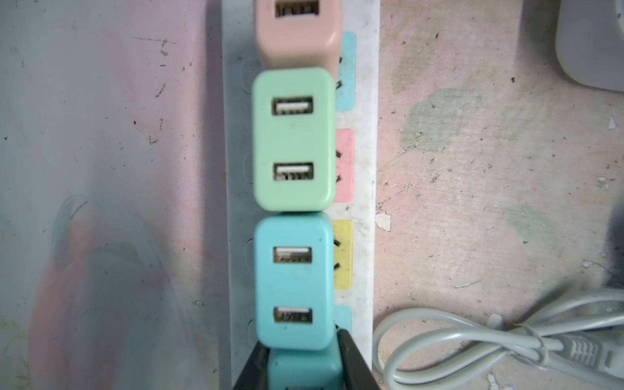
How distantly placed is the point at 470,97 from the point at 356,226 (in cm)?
10.1

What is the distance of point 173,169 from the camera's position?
0.472 ft

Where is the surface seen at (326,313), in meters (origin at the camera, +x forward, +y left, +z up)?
(0.070, -0.007, -0.031)

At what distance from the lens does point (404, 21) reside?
0.417 feet

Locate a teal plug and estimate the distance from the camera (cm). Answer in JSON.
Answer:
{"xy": [294, 282], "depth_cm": 7.0}

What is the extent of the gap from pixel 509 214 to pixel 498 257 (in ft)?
0.084

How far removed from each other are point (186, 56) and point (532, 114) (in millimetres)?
210

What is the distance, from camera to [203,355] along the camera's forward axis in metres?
0.153

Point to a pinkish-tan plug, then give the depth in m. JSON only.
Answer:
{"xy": [297, 30], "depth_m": 0.065}

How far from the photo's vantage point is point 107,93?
0.469ft

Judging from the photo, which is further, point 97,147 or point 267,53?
point 97,147

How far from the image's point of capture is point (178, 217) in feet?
0.480

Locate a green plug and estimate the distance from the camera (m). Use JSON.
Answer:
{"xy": [292, 138], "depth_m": 0.067}

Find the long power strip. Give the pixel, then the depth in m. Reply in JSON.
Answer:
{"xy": [366, 169], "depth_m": 0.108}

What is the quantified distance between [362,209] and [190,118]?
120 mm

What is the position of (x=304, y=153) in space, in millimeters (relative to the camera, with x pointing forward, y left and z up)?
(67, 0, 16)

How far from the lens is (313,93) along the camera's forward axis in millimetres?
67

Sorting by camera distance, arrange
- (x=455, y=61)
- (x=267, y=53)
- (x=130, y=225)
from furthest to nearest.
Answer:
1. (x=130, y=225)
2. (x=455, y=61)
3. (x=267, y=53)

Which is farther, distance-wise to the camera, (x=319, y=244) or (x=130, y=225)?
(x=130, y=225)

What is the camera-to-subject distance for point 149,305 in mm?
153

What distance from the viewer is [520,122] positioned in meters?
0.127
